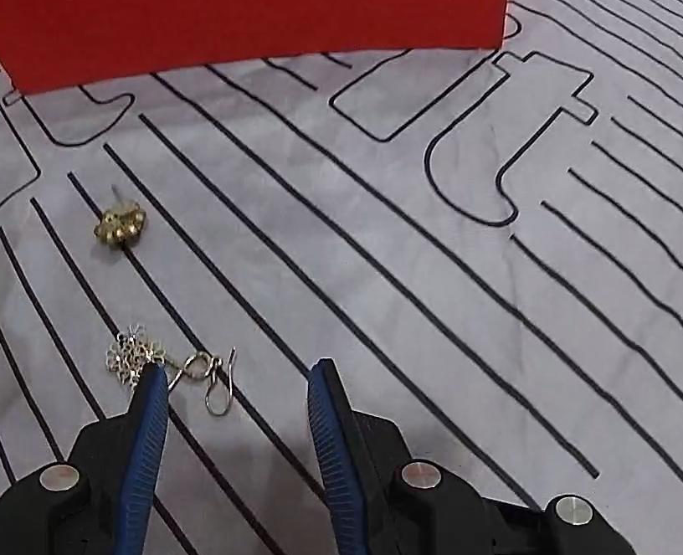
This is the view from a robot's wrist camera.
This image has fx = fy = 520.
farther object (point (37, 400) | point (485, 49))	Point (485, 49)
point (12, 262) → point (187, 539) length	4.7 inches
point (278, 225) z-depth	6.6 inches
extra depth of point (223, 387) over point (187, 539)	0.8 inches
